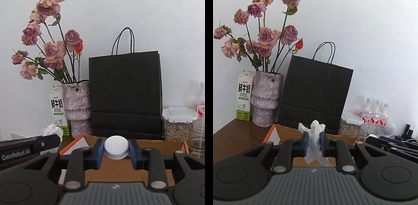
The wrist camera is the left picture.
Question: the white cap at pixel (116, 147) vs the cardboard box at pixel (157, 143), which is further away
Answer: My answer is the cardboard box.

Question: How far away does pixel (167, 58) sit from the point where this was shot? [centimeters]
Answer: Its depth is about 47.5 centimeters.

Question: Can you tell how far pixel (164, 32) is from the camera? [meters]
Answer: 0.454 meters from the camera.

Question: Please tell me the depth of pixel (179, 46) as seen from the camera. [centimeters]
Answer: Close to 44.3 centimeters.

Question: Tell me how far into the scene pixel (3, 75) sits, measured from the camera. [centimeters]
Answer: The camera is 99.1 centimeters from pixel (3, 75).

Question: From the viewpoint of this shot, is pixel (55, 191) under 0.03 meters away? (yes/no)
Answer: no

